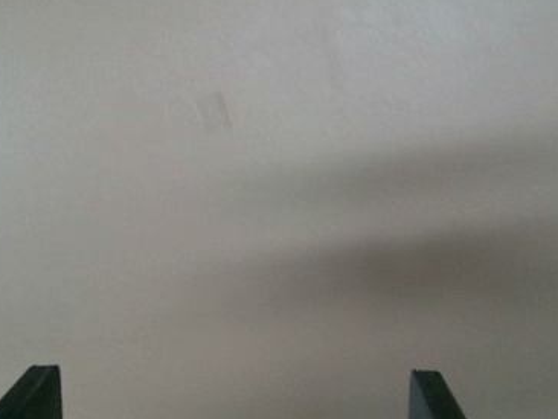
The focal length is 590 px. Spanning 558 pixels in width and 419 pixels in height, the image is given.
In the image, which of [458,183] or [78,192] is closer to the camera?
[458,183]

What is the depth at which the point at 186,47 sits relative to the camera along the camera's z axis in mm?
436

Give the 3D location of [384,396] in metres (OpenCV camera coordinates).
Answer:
(0.081, 0.142, 0.463)

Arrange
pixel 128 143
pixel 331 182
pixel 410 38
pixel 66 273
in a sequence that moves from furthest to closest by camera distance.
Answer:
pixel 66 273 > pixel 128 143 > pixel 331 182 > pixel 410 38

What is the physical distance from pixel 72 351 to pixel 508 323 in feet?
1.158

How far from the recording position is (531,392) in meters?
0.439

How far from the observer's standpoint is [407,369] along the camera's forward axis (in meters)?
0.455

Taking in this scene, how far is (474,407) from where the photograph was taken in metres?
0.450

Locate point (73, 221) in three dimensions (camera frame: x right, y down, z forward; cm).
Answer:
(-16.9, 1.0, 48.9)

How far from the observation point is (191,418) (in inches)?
19.80

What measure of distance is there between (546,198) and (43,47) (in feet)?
1.297

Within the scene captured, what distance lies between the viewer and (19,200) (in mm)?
495

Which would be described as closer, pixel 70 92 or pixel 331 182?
pixel 331 182

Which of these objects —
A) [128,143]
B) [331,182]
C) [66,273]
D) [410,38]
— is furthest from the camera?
[66,273]

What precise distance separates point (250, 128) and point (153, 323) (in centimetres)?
18.2

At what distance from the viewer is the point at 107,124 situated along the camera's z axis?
1.521 feet

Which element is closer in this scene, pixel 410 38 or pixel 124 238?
pixel 410 38

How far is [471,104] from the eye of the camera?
15.88 inches

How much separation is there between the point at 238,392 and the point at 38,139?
0.861 feet

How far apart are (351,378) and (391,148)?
0.180m

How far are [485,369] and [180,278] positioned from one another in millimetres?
240

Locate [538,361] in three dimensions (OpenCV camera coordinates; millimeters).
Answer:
(186, 108, 433)

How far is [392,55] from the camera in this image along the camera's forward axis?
0.407 meters
